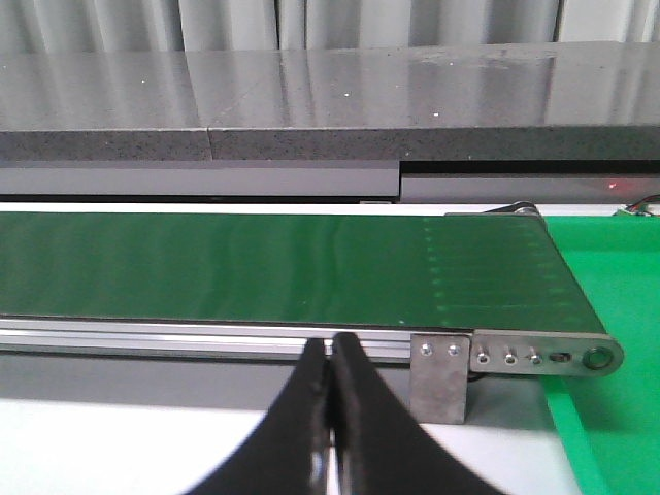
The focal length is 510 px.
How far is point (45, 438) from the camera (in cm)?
32.7
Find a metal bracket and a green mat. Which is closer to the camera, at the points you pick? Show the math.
Metal bracket: pixel (442, 376), depth: about 30.5 cm
Green mat: pixel (607, 308), depth: about 41.6 cm
Compare the depths: 30.5 < 41.6
Answer: metal bracket
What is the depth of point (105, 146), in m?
0.614
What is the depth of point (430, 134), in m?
0.570
